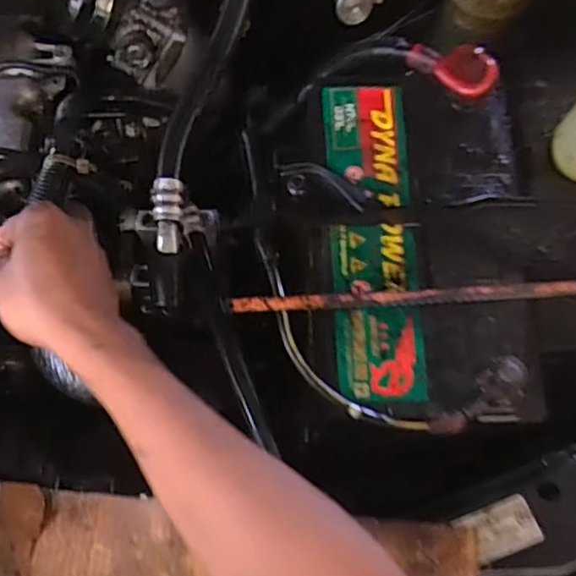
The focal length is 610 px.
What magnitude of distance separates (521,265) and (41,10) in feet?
1.83

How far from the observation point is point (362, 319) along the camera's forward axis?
0.47 m

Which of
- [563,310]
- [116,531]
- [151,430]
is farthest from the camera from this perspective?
[563,310]

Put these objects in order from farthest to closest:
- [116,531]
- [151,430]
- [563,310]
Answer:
[563,310] → [116,531] → [151,430]

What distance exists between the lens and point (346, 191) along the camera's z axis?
0.52 metres

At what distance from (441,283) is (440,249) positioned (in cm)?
3.2

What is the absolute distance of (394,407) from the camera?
1.442ft

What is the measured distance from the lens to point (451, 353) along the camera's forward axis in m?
0.47

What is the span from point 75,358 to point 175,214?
0.586ft

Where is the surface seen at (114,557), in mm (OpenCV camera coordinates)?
(-129, 200, 412)

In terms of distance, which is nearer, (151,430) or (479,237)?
(151,430)

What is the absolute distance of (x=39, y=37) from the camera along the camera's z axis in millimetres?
679

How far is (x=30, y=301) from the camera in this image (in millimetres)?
384

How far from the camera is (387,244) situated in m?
0.51

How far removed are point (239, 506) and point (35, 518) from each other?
6.91 inches

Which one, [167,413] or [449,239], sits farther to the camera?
[449,239]

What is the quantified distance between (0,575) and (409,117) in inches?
19.30

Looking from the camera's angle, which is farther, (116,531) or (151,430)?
(116,531)

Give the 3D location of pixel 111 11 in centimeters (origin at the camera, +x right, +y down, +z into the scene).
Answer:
(-17.6, -26.2, 64.3)

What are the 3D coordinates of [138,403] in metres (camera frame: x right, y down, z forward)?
(-0.094, 0.074, 0.366)

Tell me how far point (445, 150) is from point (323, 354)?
204mm

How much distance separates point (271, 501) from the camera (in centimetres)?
34.0

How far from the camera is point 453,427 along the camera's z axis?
0.42 meters
